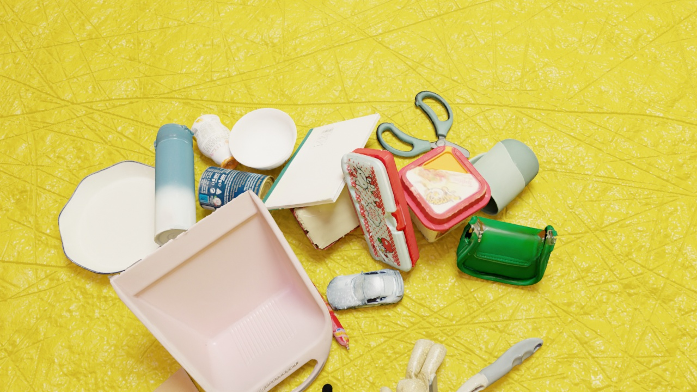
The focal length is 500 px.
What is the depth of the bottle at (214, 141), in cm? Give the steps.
Edge pixels: (204, 114), (228, 168)
Physical span ≈ 10.6 cm
Apparent span = √((228 − 204)² + (168 − 114)²) = 59 px
Depth = focal length × physical span / apparent span = 500 × 10.6 / 59 = 89.8 cm
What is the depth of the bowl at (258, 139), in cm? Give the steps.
Edge pixels: (228, 138), (296, 138)
Physical span ≈ 11.9 cm
Apparent span = 296 − 228 = 68 px
Depth = focal length × physical span / apparent span = 500 × 11.9 / 68 = 87.5 cm
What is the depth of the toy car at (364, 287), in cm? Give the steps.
Edge pixels: (326, 295), (403, 284)
Physical span ≈ 12.1 cm
Apparent span = √((403 − 326)² + (295 − 284)²) = 78 px
Depth = focal length × physical span / apparent span = 500 × 12.1 / 78 = 77.6 cm
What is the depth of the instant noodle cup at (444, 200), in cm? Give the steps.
Edge pixels: (413, 222), (482, 176)
Physical span ≈ 12.7 cm
Apparent span = √((482 − 413)² + (222 − 176)²) = 83 px
Depth = focal length × physical span / apparent span = 500 × 12.7 / 83 = 76.5 cm
